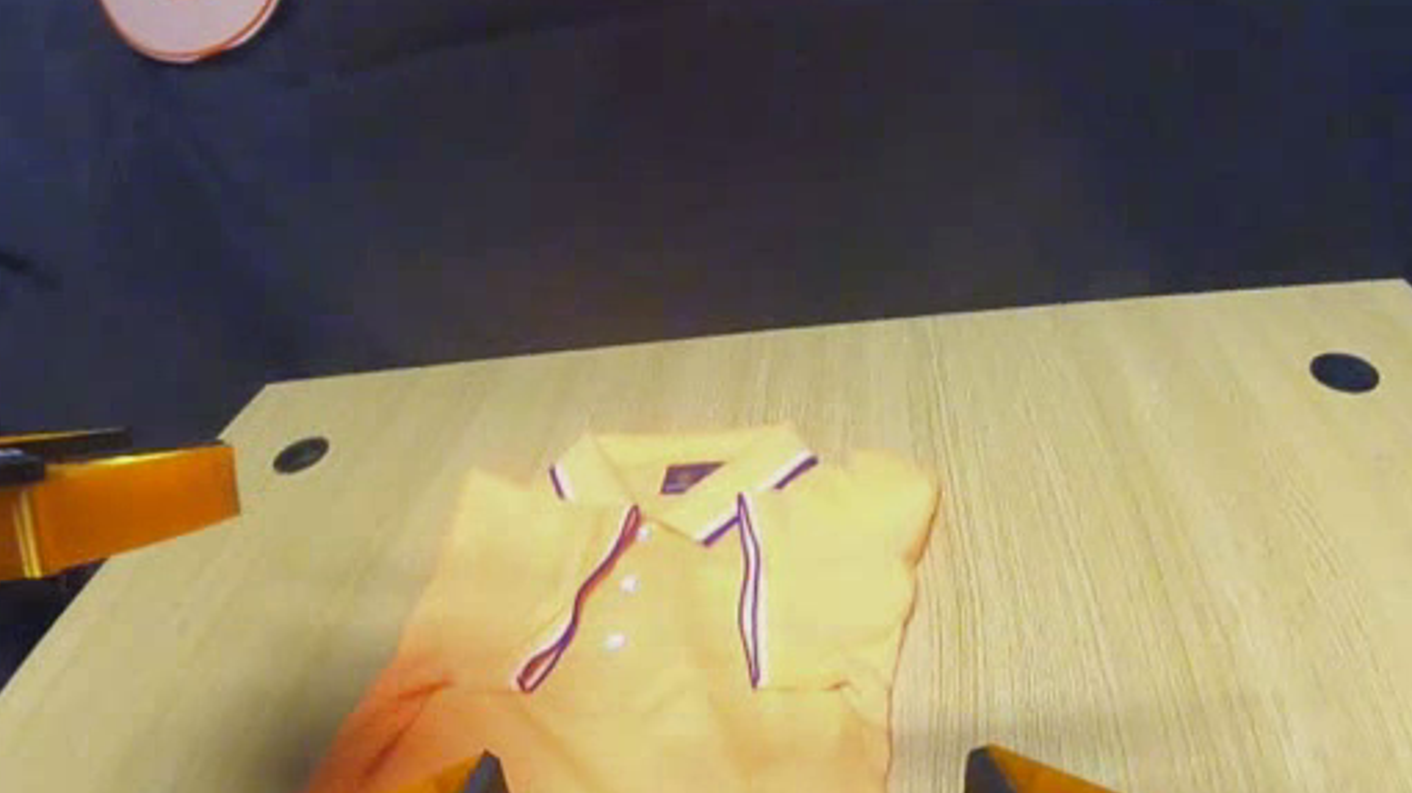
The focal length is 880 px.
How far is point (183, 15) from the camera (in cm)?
57.6
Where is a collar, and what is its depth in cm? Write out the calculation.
Location: (614, 468)
Endpoints: (557, 493), (791, 479)
Span in pixels = sqrt((791 - 557)^2 + (493 - 479)^2) = 234 px
Physical span ≈ 15.3 cm
Depth = focal length * physical span / span in pixels = 880 * 15.3 / 234 = 57.5 cm
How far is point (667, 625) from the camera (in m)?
0.451
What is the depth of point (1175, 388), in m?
0.556
